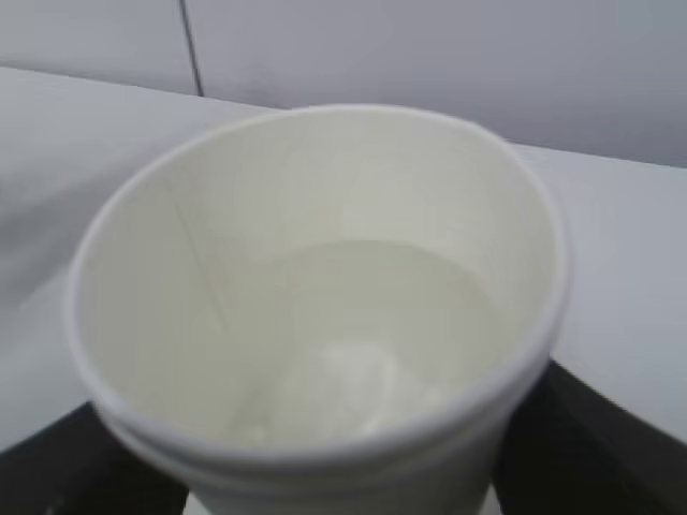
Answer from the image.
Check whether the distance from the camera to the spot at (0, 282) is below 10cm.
no

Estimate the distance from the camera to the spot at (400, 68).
37.5cm

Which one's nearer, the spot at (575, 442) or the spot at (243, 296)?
the spot at (575, 442)

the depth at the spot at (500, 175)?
9.4cm

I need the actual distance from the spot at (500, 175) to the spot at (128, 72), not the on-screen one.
48.5cm

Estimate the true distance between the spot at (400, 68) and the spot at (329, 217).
28.1cm

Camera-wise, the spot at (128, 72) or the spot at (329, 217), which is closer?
the spot at (329, 217)

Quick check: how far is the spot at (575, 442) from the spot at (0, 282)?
27.8cm

